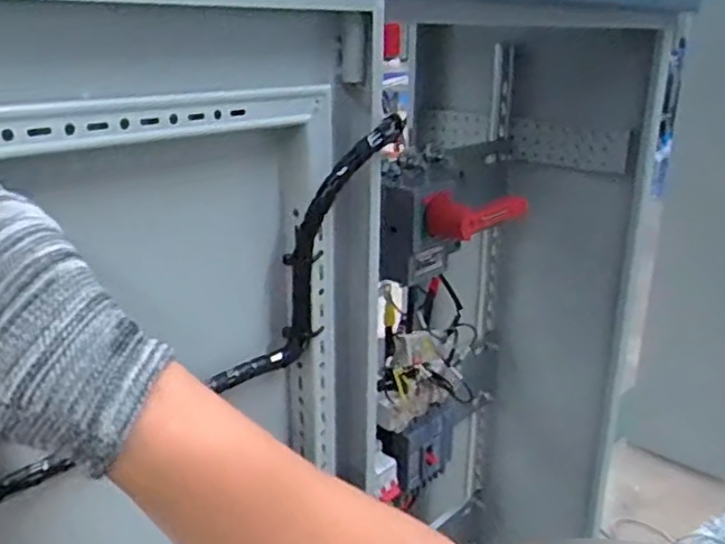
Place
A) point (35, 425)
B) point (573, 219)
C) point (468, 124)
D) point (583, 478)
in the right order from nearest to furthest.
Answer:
point (35, 425), point (573, 219), point (468, 124), point (583, 478)

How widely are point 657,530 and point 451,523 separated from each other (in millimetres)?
1415

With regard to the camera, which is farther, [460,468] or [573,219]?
[460,468]

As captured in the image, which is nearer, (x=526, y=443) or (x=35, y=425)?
(x=35, y=425)

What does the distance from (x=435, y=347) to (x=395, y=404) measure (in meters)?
0.095

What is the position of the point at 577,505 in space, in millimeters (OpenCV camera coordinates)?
(351, 380, 1125)

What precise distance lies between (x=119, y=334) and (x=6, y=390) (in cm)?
3.7

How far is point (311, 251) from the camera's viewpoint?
406 millimetres

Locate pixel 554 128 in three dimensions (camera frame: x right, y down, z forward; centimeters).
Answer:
(25.5, -19.1, 91.6)

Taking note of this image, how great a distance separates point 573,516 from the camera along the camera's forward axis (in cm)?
113.5

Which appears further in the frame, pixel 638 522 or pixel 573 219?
pixel 638 522

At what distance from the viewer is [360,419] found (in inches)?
19.30

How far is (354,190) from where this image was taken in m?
0.443

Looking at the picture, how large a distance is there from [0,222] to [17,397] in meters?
0.056

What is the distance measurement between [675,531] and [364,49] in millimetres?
2301

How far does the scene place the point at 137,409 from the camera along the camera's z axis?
22.0 centimetres

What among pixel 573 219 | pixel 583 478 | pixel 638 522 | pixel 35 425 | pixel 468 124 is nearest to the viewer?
pixel 35 425

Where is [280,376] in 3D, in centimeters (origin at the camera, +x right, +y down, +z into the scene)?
(-5.3, 6.8, 44.7)

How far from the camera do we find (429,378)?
0.848 metres

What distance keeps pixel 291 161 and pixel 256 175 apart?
2.4 cm

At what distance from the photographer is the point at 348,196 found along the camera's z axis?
0.447 m

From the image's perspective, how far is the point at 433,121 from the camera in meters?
1.059

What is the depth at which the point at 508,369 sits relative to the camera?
1.088m
